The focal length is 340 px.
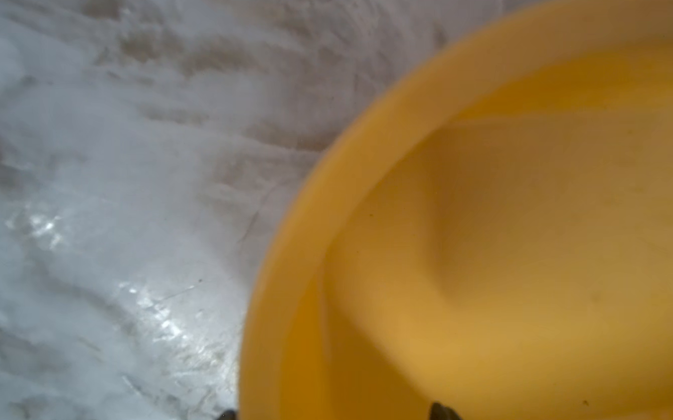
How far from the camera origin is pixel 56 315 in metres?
0.107

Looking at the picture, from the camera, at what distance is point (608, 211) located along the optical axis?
11.9 cm

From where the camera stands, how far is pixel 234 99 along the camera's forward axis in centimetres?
9.7

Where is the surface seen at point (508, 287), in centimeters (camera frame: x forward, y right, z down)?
(12.2, 6.3, 2.7)

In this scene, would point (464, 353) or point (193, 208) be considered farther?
point (464, 353)

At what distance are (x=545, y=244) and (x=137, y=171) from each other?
135 mm

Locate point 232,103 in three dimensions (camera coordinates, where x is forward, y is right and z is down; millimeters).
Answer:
(98, -29, -28)

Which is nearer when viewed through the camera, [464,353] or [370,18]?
[370,18]

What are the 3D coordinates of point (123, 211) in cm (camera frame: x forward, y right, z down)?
(10.1, -6.3, 0.1)

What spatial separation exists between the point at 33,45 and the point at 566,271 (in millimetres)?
175

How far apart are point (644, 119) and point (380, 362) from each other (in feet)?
0.384

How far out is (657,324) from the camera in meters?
0.135

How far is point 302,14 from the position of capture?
9.4 cm

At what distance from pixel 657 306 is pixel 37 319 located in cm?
22.6

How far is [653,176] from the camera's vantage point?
11.7 centimetres

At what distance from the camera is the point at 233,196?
104mm

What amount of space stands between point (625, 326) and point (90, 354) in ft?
0.662

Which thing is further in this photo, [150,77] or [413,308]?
[413,308]

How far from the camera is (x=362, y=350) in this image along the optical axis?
0.120 metres

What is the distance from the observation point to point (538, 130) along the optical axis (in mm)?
108

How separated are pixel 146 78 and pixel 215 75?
18mm
